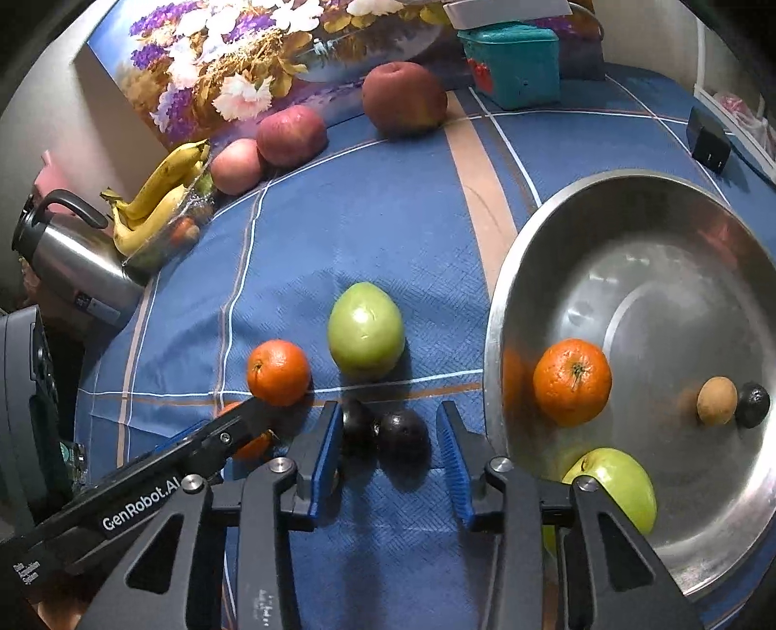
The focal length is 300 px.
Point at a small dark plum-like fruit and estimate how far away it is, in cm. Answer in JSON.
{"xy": [402, 436], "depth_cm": 12.3}
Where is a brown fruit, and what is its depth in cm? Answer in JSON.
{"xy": [405, 101], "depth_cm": 18.9}
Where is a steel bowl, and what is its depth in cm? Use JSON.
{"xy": [634, 263], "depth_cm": 12.5}
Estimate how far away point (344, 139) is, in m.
0.26
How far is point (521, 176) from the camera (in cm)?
16.5
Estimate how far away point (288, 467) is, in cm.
7.4
